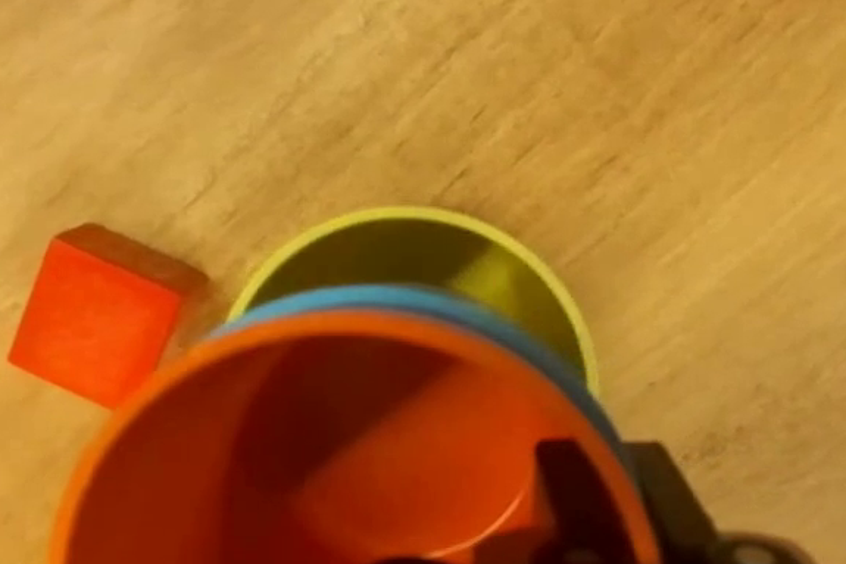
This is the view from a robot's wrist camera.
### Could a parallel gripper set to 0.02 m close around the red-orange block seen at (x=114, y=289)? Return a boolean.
false

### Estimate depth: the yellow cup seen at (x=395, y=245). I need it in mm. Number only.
276

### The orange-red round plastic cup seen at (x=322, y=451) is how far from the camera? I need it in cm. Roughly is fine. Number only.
22

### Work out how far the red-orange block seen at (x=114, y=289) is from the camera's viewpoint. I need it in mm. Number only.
273

